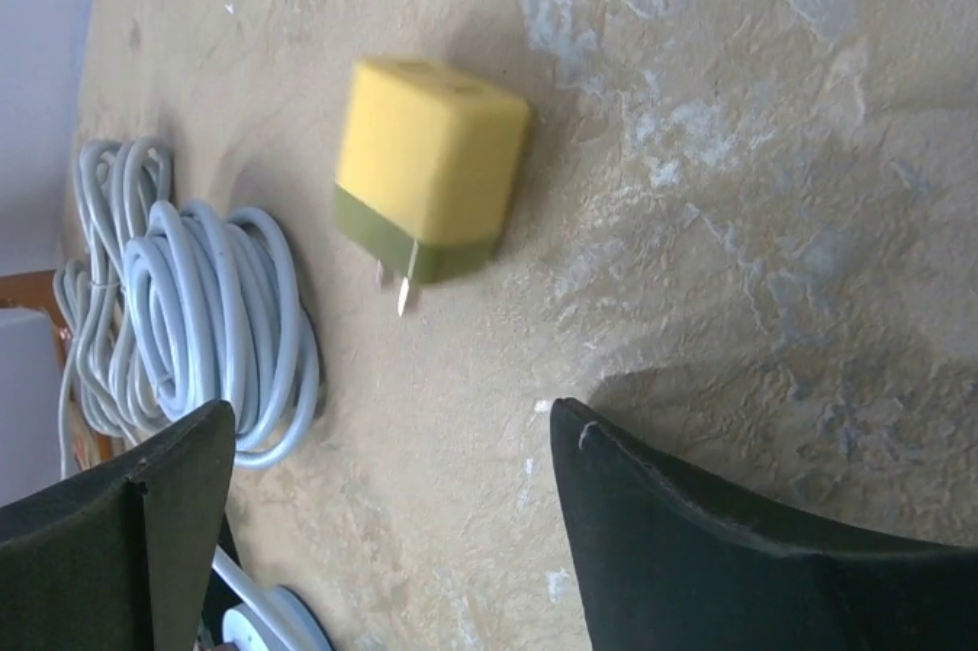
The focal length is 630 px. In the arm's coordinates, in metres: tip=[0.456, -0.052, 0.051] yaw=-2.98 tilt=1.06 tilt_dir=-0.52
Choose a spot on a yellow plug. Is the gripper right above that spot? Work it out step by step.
Yellow plug: at (436, 125)
Going straight down, the gripper lands at: (507, 376)
Offset right in the image ≈ 0.003 m
Offset up in the image ≈ 0.064 m
Image right, in the arm's axes = (cos(yaw), sin(yaw)) = (cos(-2.98), sin(-2.98)) = (-0.987, -0.161)
Image up, in the arm's axes = (-sin(yaw), cos(yaw)) = (0.161, -0.987)
Move = offset right * image right + offset up * image up = 0.003 * (-0.987, -0.161) + 0.064 * (0.161, -0.987) = (0.007, -0.064) m
Goal = tip + move = (0.456, -0.052) + (0.007, -0.064) = (0.463, -0.116) m
Distance to move = sqrt(0.007^2 + (-0.064)^2) = 0.064 m
Lined up (within 0.02 m)? 0.064 >= 0.02, so no
